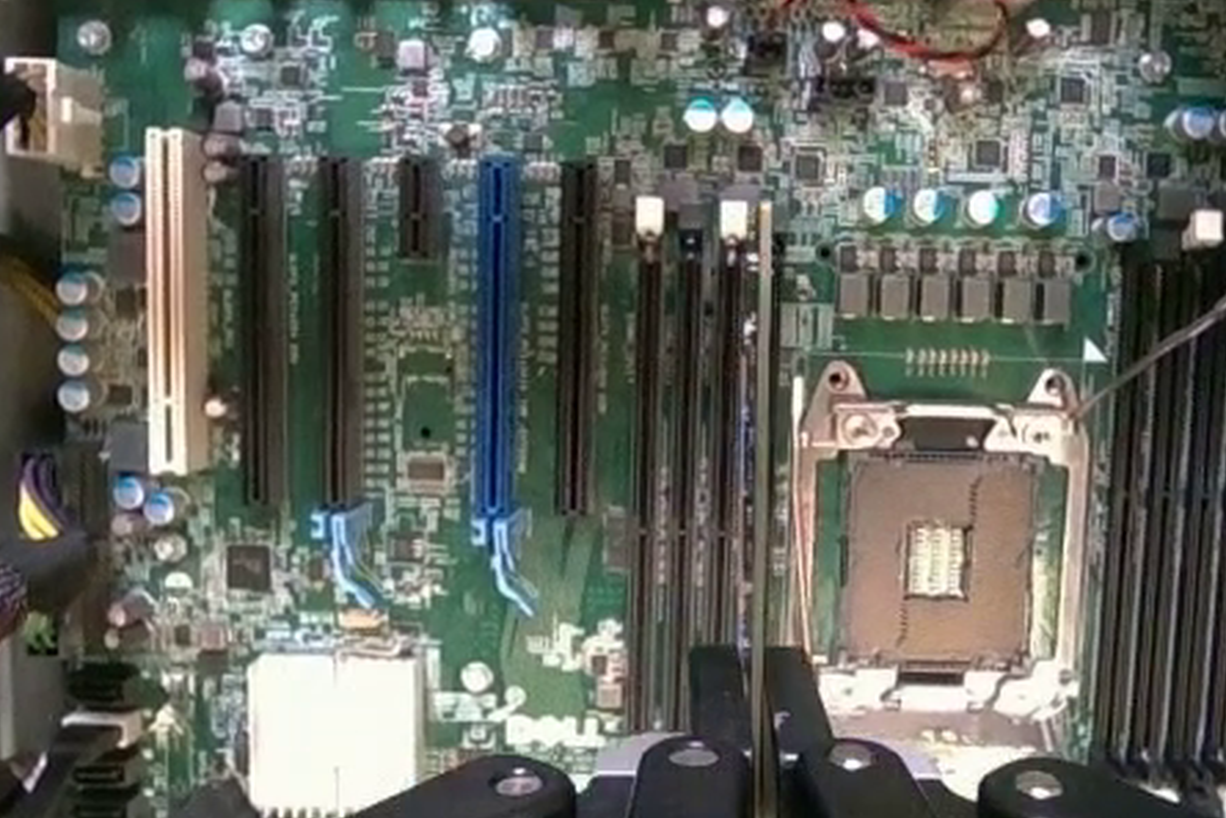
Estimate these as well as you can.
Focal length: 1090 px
For the CPU socket, is its width over 0.03m? Reply YES or NO.

YES

distance camera the CPU socket

The depth is 0.284m.

